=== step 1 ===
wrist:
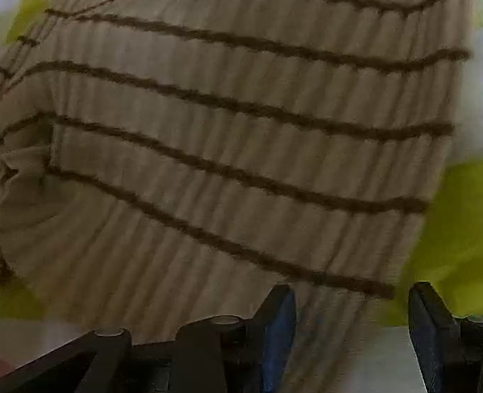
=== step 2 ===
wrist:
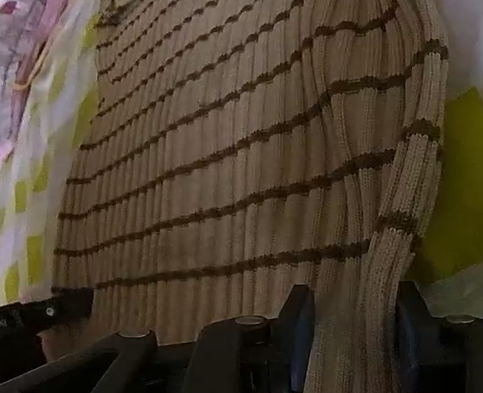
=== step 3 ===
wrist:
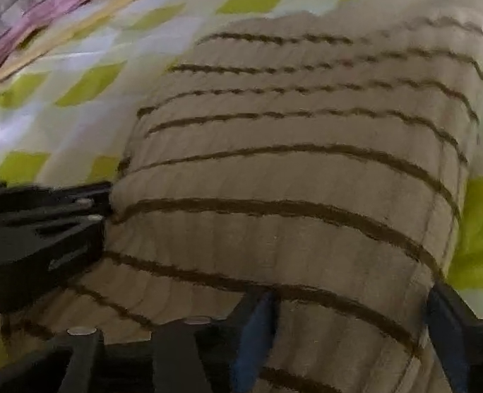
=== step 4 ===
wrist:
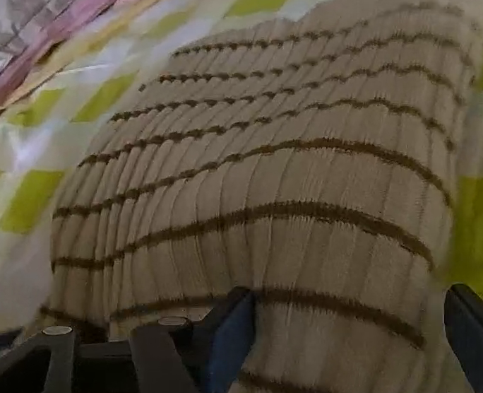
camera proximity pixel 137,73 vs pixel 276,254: pixel 276,254
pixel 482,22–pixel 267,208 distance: 14.4 centimeters
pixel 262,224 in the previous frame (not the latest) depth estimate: 15.6 centimeters
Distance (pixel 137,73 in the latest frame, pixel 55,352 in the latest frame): 37.4 centimeters
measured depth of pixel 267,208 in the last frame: 16.8 centimeters
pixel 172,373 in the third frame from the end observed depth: 9.1 centimeters
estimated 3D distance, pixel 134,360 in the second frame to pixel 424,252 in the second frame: 8.7 centimeters
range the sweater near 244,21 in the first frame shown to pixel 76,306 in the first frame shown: 15.4 centimeters
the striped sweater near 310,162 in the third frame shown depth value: 16.5 centimeters
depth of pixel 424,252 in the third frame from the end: 13.8 centimeters
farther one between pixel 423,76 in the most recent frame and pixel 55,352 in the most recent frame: pixel 423,76 in the most recent frame
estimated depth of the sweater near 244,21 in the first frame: 24.2 centimeters
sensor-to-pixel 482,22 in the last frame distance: 22.0 centimeters
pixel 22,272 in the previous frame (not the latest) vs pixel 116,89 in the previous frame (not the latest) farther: pixel 116,89 in the previous frame (not the latest)
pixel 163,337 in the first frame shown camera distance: 19.9 centimeters
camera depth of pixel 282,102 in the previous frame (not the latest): 19.8 centimeters
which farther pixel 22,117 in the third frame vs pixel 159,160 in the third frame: pixel 22,117 in the third frame
